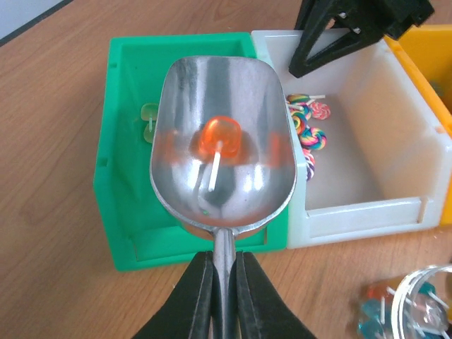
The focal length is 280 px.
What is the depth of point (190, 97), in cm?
13.8
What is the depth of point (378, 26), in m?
0.221
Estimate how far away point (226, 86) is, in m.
0.141
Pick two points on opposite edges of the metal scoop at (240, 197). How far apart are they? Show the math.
Real span ~ 5.1 cm
Endpoints: (158, 197), (289, 197)
Apparent span = 289 - 158 = 131 px
